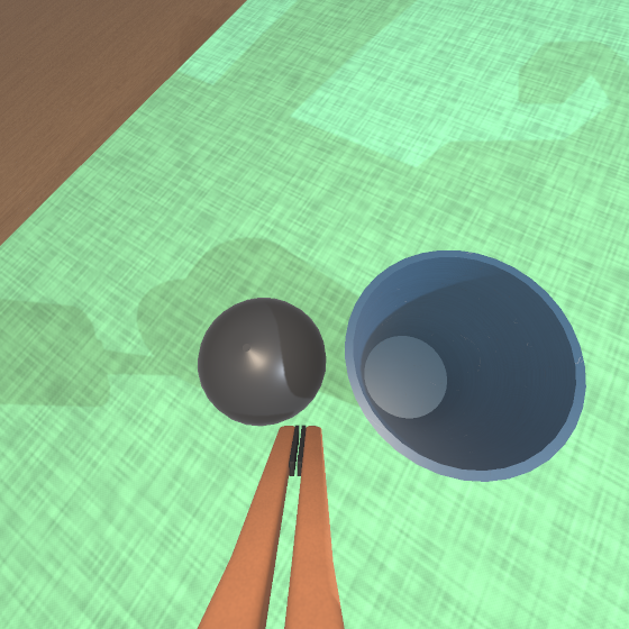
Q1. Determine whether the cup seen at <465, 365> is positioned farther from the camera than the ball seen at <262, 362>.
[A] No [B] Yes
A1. [B] Yes

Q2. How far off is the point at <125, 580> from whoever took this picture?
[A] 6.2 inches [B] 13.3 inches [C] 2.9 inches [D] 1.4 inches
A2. [A] 6.2 inches

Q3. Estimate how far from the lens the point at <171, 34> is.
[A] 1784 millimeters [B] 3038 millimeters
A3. [A] 1784 millimeters

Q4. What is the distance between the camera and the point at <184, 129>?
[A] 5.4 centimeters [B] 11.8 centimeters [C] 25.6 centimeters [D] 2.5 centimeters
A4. [C] 25.6 centimeters

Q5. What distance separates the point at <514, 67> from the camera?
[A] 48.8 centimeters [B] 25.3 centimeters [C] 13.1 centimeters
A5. [B] 25.3 centimeters

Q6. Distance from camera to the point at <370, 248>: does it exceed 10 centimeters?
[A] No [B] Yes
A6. [B] Yes

